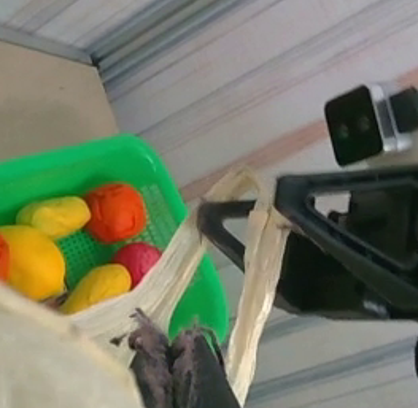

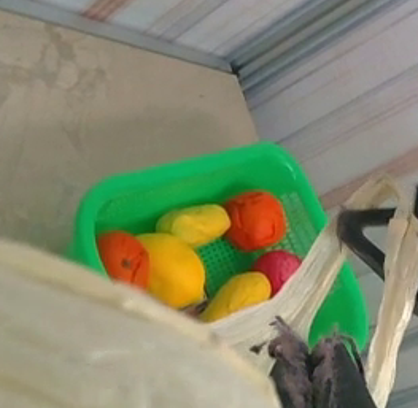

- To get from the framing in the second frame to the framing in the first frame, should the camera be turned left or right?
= right
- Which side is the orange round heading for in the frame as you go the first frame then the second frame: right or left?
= right
